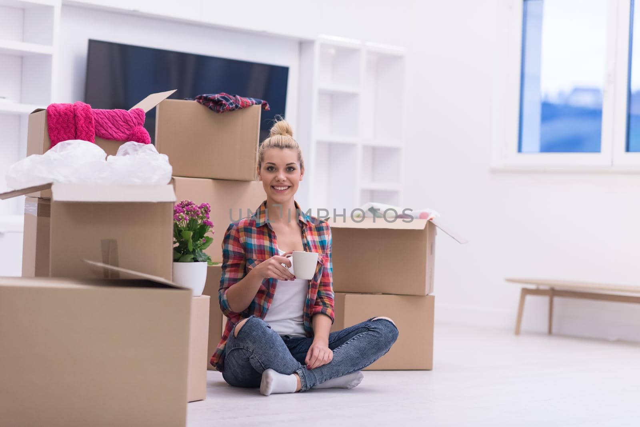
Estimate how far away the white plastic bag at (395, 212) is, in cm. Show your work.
Endpoints: (361, 207), (438, 216)
True size ≈ 29.5 cm
Size in pixels = √((438 − 361)² + (216 − 207)²) = 78 px
Focal length ≈ 750 px
Distance from the camera = focal length × true size ÷ size in pixels = 750 × 29.5 ÷ 78 = 283.7 cm
